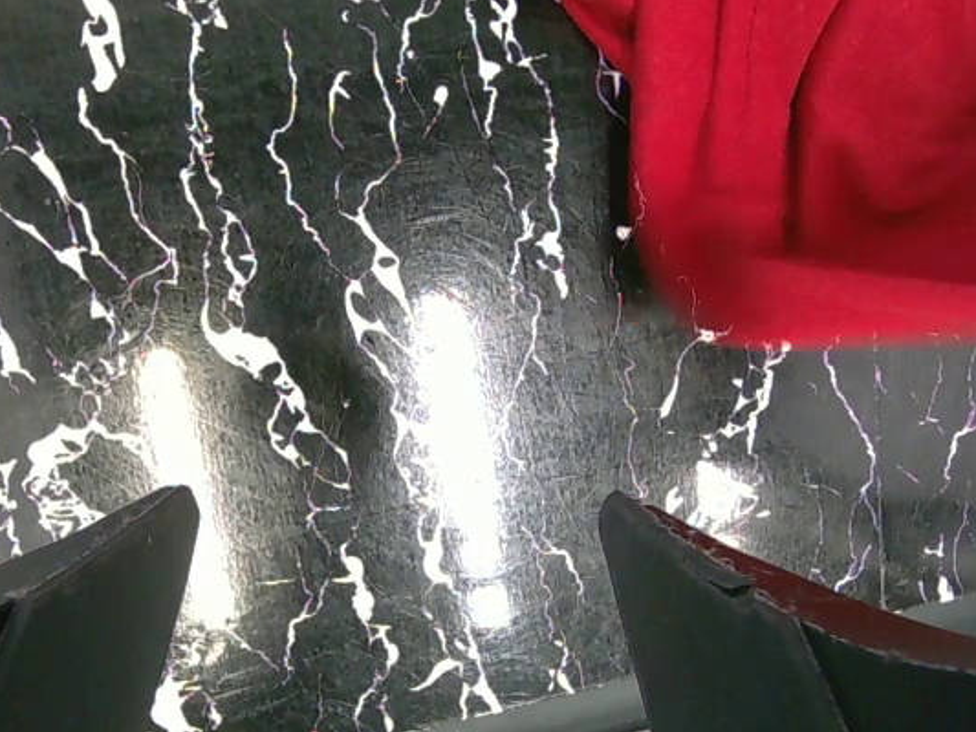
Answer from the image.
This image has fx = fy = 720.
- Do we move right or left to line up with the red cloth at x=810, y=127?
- right
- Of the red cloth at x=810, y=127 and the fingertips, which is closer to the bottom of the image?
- the fingertips
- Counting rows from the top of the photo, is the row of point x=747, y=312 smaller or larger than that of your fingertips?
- smaller
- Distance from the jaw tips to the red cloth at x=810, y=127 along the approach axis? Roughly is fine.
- 18 cm
